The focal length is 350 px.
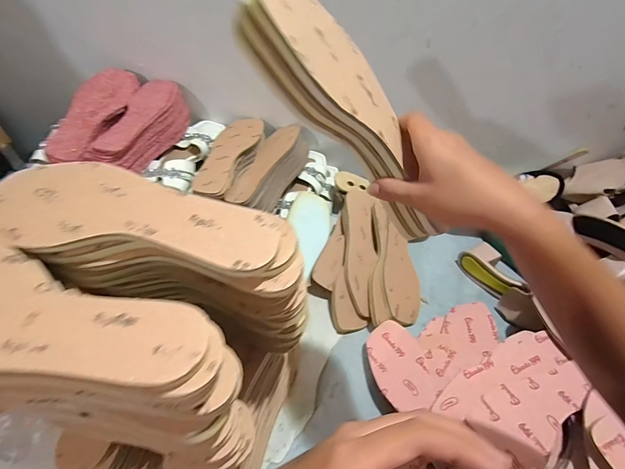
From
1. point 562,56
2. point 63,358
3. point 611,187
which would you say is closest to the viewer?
point 63,358

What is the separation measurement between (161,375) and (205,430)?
77mm

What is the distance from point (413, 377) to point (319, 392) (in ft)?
0.490

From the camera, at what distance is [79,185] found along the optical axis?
279 millimetres

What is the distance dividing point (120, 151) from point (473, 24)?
0.635 metres

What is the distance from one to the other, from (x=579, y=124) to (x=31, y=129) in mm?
1343

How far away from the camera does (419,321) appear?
2.098ft

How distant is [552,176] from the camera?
2.182 ft

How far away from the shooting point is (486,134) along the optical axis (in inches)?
27.54

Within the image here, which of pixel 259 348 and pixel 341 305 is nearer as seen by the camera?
pixel 259 348

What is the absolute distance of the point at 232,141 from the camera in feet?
2.357

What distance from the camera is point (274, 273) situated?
0.854 ft

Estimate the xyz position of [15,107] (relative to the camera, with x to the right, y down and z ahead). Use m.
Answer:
(-0.798, -0.341, 0.935)

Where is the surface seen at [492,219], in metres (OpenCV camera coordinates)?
(0.123, -0.010, 0.236)

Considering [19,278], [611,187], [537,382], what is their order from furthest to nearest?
[611,187] > [537,382] > [19,278]

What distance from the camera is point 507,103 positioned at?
674 mm

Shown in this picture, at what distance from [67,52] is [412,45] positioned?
75.4 centimetres

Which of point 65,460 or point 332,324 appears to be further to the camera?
point 332,324

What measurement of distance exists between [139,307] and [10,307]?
0.255 ft

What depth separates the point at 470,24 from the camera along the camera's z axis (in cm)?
55.0

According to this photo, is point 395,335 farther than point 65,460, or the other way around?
point 395,335

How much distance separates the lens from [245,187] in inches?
25.69

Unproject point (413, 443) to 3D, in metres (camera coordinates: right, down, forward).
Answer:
(0.048, 0.100, 0.169)
